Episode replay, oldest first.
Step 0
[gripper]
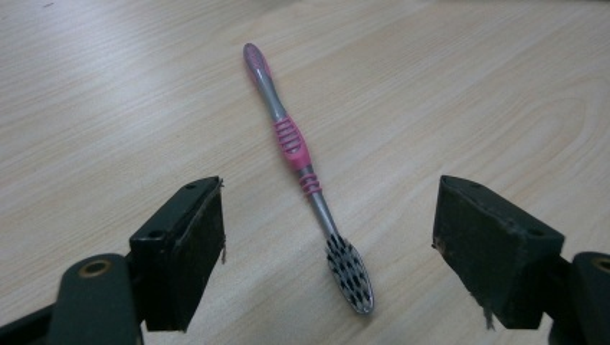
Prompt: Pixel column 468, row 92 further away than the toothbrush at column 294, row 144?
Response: Yes

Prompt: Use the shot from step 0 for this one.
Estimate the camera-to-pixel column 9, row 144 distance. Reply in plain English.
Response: 176 mm from the camera.

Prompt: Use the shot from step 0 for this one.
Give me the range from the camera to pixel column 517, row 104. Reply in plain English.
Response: 189 mm or so.

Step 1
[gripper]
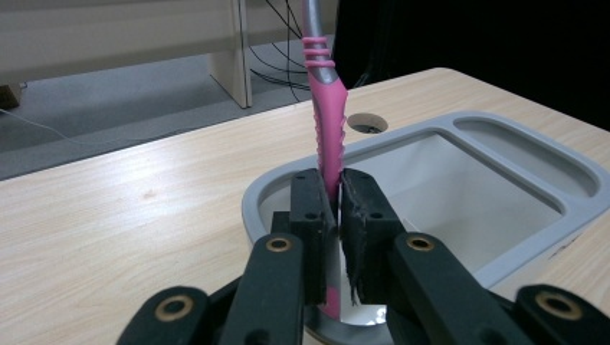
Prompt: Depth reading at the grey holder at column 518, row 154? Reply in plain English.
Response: It's 161 mm away.

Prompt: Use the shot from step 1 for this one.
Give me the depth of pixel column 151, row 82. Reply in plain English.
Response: Close to 1890 mm.

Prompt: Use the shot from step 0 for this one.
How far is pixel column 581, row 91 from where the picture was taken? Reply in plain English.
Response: Roughly 194 mm.

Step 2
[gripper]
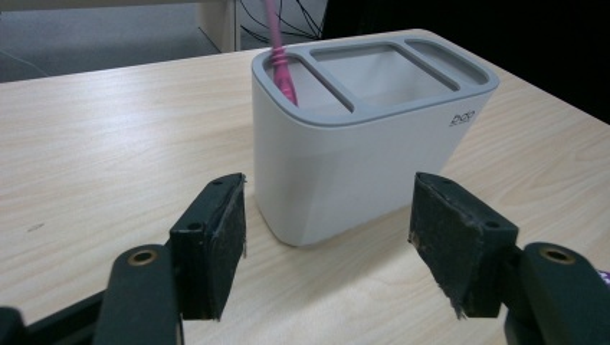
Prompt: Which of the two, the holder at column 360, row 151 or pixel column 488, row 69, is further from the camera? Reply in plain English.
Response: Pixel column 488, row 69 is more distant.

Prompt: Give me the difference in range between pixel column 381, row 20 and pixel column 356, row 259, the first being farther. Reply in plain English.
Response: Pixel column 381, row 20 is 948 mm farther back.

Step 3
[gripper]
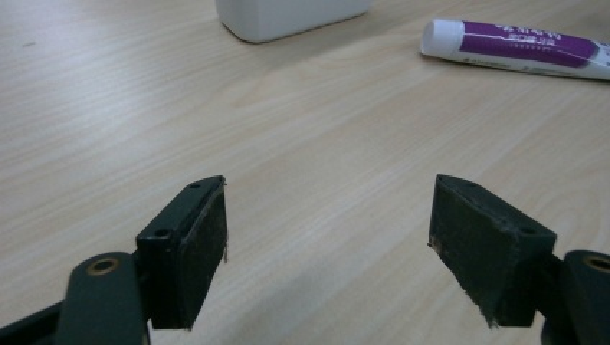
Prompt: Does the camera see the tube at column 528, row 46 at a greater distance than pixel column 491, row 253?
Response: Yes

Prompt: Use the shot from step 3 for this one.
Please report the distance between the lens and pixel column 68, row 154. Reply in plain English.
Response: About 176 mm.

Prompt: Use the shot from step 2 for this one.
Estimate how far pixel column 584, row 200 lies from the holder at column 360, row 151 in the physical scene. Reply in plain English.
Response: Somewhere around 284 mm.

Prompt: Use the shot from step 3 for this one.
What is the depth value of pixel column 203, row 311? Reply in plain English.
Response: Maybe 131 mm.

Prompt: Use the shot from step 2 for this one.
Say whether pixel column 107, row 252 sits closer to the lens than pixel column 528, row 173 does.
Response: Yes

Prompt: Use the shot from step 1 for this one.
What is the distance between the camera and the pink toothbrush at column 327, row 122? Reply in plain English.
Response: Close to 94 mm.

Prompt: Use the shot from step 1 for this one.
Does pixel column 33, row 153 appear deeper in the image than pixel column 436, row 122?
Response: Yes

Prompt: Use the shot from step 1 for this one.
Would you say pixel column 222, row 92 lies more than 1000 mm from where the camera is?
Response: Yes

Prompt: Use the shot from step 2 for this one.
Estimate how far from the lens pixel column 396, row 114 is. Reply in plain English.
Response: The depth is 159 mm.

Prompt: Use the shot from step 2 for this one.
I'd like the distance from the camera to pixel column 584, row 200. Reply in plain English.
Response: It's roughly 305 mm from the lens.

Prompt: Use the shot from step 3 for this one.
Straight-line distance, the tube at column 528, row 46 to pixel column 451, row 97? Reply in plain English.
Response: Just about 77 mm.

